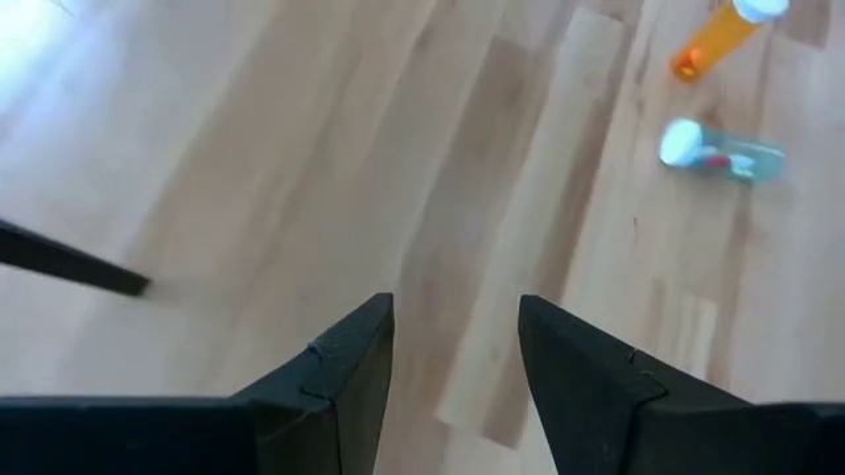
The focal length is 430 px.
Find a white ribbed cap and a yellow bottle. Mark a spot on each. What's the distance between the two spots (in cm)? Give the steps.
White ribbed cap: pixel (684, 132), depth ≈ 24.7 cm
Yellow bottle: pixel (693, 58), depth ≈ 26.5 cm
Gap across the image ≈ 5.4 cm
Depth gap = 26.5 - 24.7 = 1.8 cm
Straight-line distance = √(gap across the image² + depth gap²) = √(5.4² + 1.8²) = 5.7 cm
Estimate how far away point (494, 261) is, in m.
0.23
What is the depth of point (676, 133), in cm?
25.1
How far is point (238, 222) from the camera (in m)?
0.23
